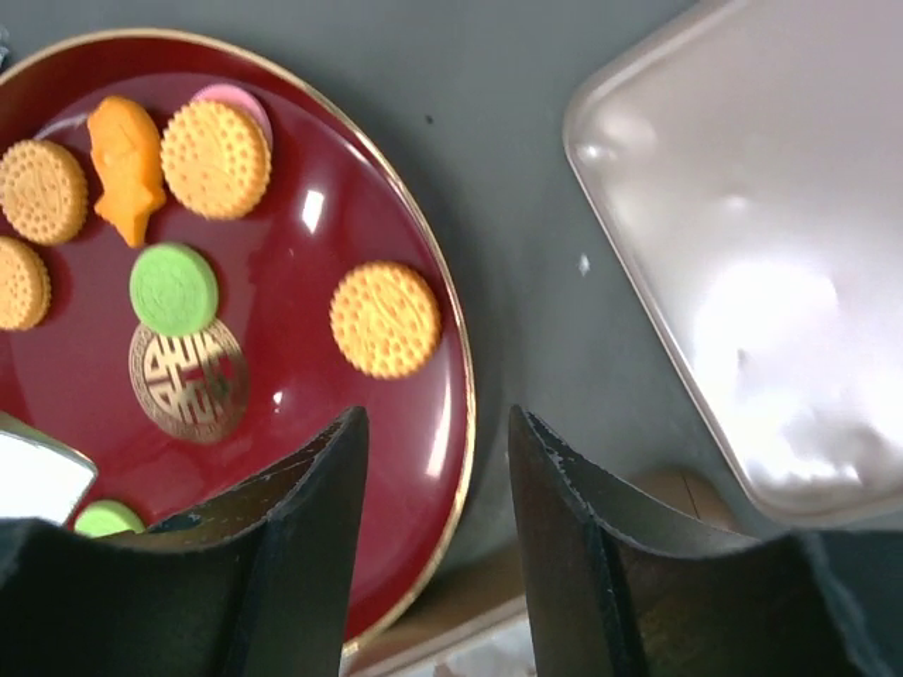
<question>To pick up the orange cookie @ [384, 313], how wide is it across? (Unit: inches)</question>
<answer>1.9</answer>
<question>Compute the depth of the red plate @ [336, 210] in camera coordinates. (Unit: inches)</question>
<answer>9.3</answer>
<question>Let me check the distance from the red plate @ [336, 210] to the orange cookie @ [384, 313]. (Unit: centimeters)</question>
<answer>5.0</answer>
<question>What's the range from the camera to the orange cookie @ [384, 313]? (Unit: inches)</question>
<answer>9.0</answer>
